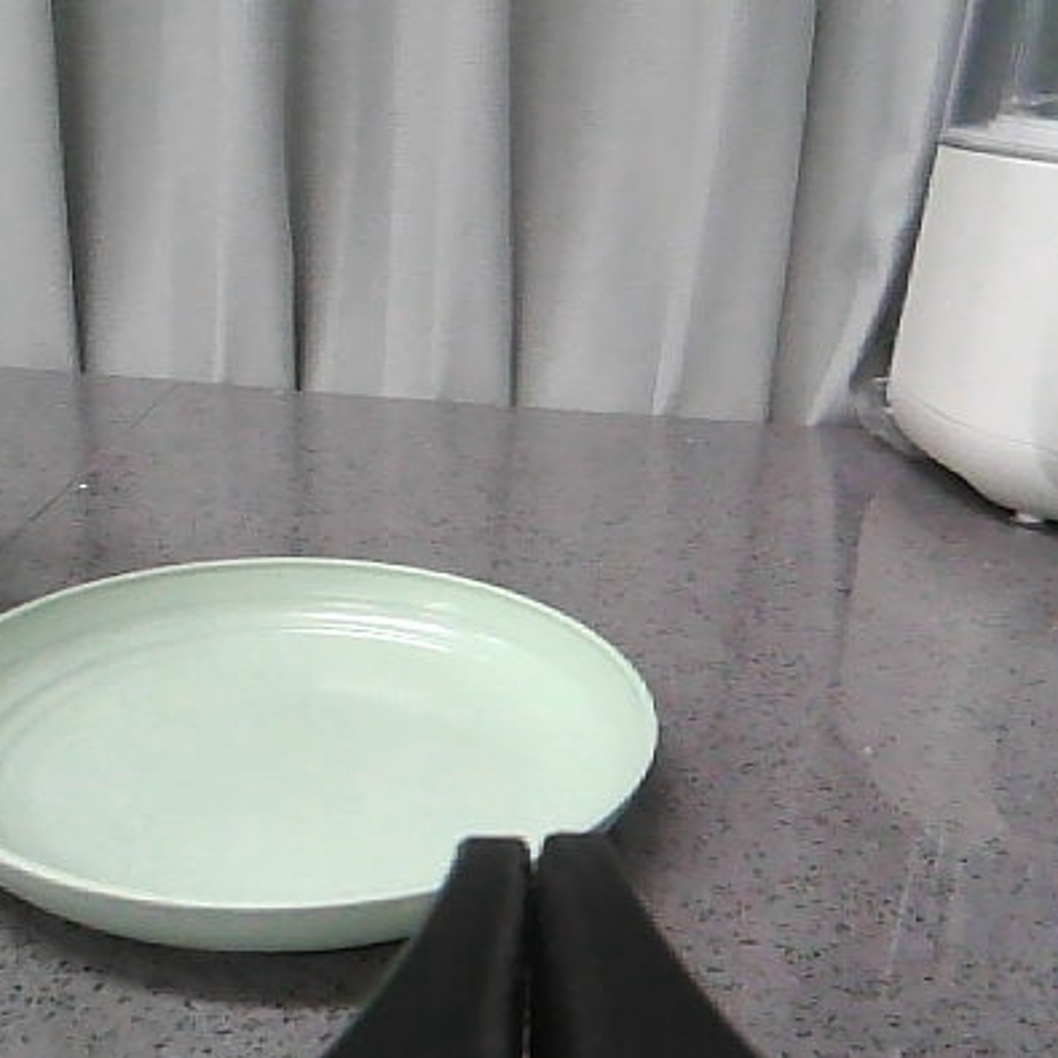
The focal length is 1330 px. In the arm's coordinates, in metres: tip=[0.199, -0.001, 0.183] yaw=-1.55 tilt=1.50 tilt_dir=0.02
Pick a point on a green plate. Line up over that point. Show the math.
Green plate: pixel (274, 727)
Going straight down, the gripper lands: below the image
Offset right in the image ≈ -0.063 m
Offset up in the image ≈ 0.238 m
Image right, in the arm's axes = (cos(yaw), sin(yaw)) = (cos(-1.55), sin(-1.55)) = (0.021, -1.000)
Image up, in the arm's axes = (-sin(yaw), cos(yaw)) = (1.000, 0.021)
Move = offset right · image right + offset up · image up = -0.063 · (0.021, -1.000) + 0.238 · (1.000, 0.021) = (0.237, 0.068) m
New position = tip + move = (0.199, -0.001) + (0.237, 0.068) = (0.436, 0.067) m
Length of the move = √(0.237² + 0.068²) = 0.247 m
Lined up before the move (within 0.02 m)? 0.247 ≥ 0.02, so no
